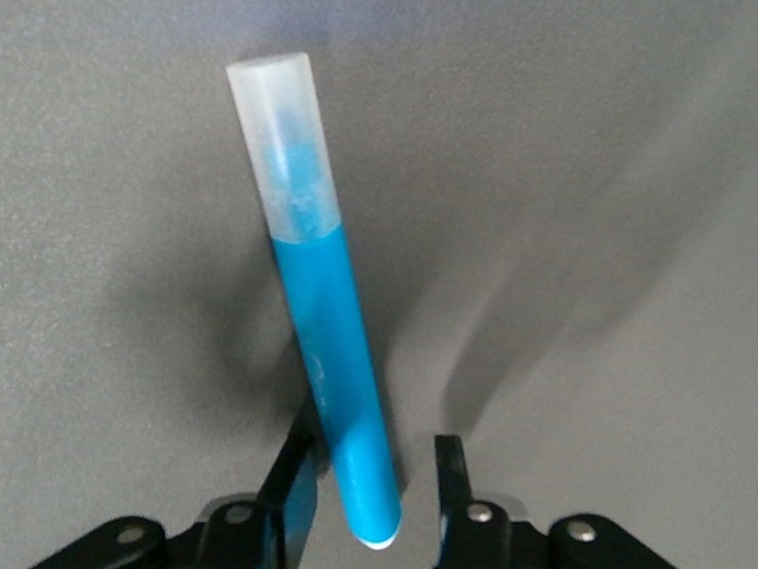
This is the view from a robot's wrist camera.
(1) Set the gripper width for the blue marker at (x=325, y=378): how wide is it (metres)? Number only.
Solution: 0.016
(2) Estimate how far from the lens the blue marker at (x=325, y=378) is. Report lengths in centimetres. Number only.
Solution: 14.2
